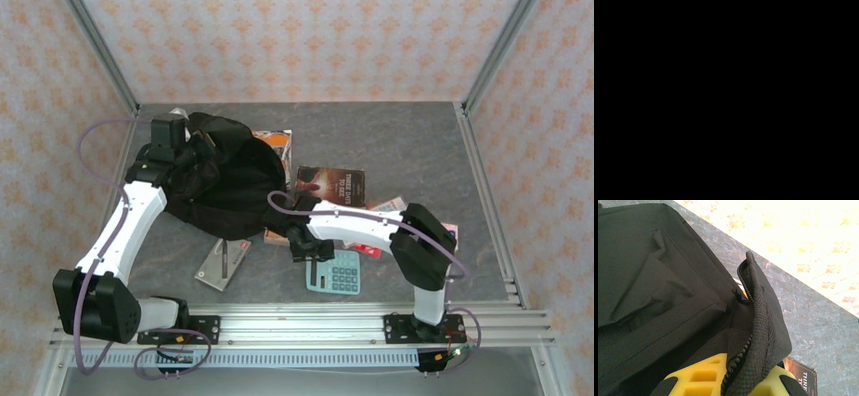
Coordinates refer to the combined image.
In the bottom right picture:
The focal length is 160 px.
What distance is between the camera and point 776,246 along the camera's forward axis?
19.63 inches

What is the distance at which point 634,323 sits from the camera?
18.8 centimetres

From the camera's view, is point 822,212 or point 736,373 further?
point 822,212

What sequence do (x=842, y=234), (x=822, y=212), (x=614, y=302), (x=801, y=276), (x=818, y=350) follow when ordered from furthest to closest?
(x=801, y=276) → (x=818, y=350) → (x=842, y=234) → (x=822, y=212) → (x=614, y=302)

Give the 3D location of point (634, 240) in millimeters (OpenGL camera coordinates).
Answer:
(-136, 85, -234)

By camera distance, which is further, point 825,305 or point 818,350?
point 825,305

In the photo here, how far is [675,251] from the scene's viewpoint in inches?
10.20

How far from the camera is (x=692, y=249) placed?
0.269 m

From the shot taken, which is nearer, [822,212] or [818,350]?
[822,212]

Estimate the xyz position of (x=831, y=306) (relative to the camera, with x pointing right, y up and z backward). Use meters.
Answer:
(0.427, -0.031, -0.647)

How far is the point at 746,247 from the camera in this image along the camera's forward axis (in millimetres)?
493

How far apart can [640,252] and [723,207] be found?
0.923ft

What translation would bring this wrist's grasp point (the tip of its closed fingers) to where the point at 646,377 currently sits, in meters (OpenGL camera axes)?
(-0.083, -0.046, -0.069)

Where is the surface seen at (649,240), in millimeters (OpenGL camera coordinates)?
(-120, 90, -247)

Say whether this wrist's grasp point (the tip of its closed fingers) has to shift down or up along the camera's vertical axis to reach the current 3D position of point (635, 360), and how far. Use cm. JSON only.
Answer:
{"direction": "down", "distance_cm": 2.7}

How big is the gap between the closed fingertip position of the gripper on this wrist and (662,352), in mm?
106

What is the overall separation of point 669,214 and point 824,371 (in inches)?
23.41

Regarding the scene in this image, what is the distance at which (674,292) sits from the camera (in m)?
0.221

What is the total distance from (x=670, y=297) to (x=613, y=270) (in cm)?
7.8

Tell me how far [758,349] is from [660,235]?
0.261 meters

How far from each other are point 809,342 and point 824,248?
0.291m

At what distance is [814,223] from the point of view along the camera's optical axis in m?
0.411

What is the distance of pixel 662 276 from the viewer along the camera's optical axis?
0.223 m

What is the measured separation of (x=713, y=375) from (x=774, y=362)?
27 mm

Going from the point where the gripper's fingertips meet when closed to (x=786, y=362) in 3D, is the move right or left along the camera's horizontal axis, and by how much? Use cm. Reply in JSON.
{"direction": "right", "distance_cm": 15.4}

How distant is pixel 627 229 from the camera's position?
9.23 inches

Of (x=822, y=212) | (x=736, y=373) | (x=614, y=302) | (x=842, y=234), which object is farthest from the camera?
(x=842, y=234)
